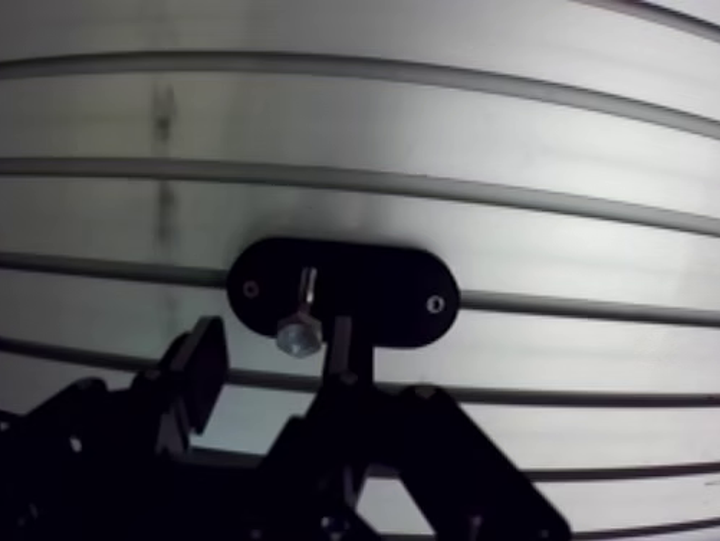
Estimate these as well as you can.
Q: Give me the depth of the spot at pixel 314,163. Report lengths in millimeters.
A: About 236 mm.
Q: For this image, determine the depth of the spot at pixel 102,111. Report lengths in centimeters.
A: About 23.0 cm.
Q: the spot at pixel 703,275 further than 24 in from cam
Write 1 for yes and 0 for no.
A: 0
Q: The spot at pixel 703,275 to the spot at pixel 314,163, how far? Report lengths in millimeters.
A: About 205 mm.
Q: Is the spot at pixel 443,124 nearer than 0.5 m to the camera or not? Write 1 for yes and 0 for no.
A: 1
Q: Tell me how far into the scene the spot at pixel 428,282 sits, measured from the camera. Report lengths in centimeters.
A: About 24.0 cm.
